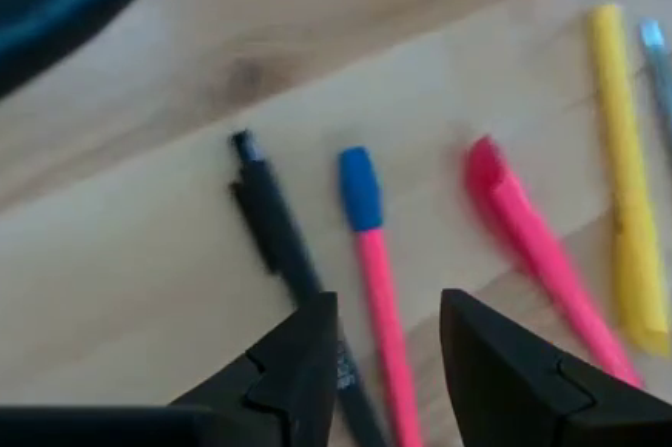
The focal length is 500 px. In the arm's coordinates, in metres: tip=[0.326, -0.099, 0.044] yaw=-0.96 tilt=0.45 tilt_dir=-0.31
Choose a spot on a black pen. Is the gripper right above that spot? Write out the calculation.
Black pen: at (275, 235)
Where the gripper would land: (319, 276)
Gap right in the picture ~ -0.015 m
Gap up in the picture ~ 0.014 m
Picture right, in the arm's axes = (cos(yaw), sin(yaw)) = (cos(-0.96), sin(-0.96)) = (0.574, -0.819)
Picture up, in the arm's axes = (-sin(yaw), cos(yaw)) = (0.819, 0.574)
Move = gap right * picture right + gap up * picture up = -0.015 * (0.574, -0.819) + 0.014 * (0.819, 0.574) = (0.003, 0.020) m
New position = tip + move = (0.326, -0.099) + (0.003, 0.020) = (0.329, -0.079) m
Distance to move = sqrt(0.003**2 + 0.020**2) = 0.02022 m
Lined up (within 0.02 m)? 0.02022 >= 0.02, so no
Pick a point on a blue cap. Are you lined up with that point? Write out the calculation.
Blue cap: at (361, 191)
Where the gripper would land: (319, 276)
Gap right in the picture ~ 0.011 m
Gap up in the picture ~ 0.026 m
Picture right, in the arm's axes = (cos(yaw), sin(yaw)) = (cos(-0.96), sin(-0.96)) = (0.574, -0.819)
Picture up, in the arm's axes = (-sin(yaw), cos(yaw)) = (0.819, 0.574)
Move = gap right * picture right + gap up * picture up = 0.011 * (0.574, -0.819) + 0.026 * (0.819, 0.574) = (0.028, 0.006) m
New position = tip + move = (0.326, -0.099) + (0.028, 0.006) = (0.354, -0.093) m
Distance to move = sqrt(0.028**2 + 0.006**2) = 0.029 m
Lined up (within 0.02 m)? 0.029 >= 0.02, so no
